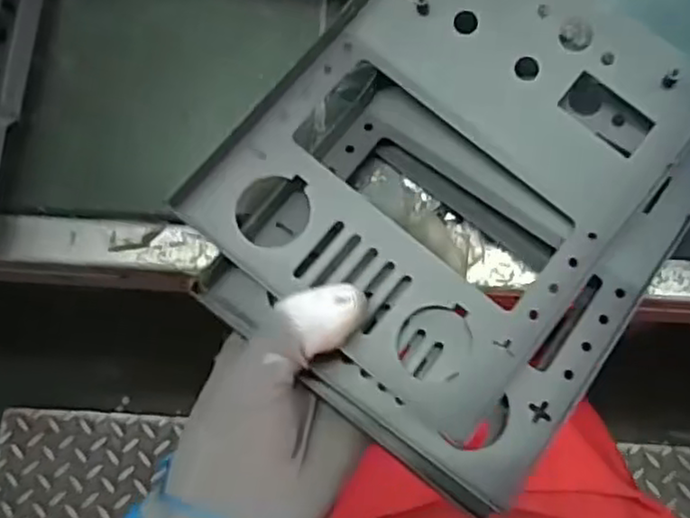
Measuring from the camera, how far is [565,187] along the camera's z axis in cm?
28.6

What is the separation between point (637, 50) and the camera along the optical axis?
0.284 meters

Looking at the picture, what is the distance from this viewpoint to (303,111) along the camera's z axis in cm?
30.1

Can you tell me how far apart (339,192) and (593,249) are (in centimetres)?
11.0

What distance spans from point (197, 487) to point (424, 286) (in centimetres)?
11.3

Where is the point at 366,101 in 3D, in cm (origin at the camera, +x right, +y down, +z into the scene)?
(1.1, -7.4, 32.1)

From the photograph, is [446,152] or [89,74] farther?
[89,74]

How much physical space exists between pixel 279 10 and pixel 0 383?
1.107 m

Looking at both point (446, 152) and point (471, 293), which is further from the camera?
point (446, 152)

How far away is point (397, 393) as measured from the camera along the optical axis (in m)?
0.283

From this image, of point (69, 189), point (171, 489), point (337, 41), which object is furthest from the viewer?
point (69, 189)

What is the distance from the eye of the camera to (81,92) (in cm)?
35.8

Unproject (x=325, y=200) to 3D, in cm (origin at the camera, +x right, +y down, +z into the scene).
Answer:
(-0.7, -2.5, 29.2)

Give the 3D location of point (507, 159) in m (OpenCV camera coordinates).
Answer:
(0.071, -0.044, 0.293)

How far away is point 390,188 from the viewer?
13.00 inches

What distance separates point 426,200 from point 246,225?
0.279 feet

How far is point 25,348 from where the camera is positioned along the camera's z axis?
1268 millimetres

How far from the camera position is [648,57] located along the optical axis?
28.4 centimetres

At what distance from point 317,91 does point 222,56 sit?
7.8 centimetres

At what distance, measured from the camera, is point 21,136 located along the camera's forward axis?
36.3 centimetres

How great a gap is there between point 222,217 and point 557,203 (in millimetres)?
141

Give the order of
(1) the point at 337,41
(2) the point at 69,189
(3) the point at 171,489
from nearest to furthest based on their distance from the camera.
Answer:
(3) the point at 171,489, (1) the point at 337,41, (2) the point at 69,189

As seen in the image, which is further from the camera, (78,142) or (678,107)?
(78,142)
